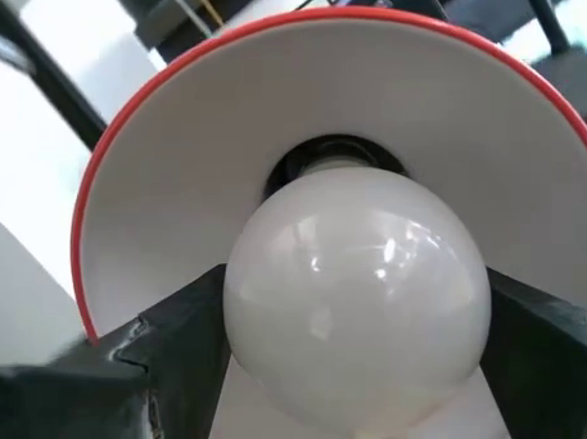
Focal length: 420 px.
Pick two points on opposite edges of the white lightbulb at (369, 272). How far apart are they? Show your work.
True size ≈ 5.4 cm
Edge pixels: (264, 385), (439, 199)
Size in the image = √((439 − 264)² + (385 − 199)²) = 255 px
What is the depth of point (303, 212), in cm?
8.5
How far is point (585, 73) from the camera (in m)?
0.940
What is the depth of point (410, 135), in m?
0.118
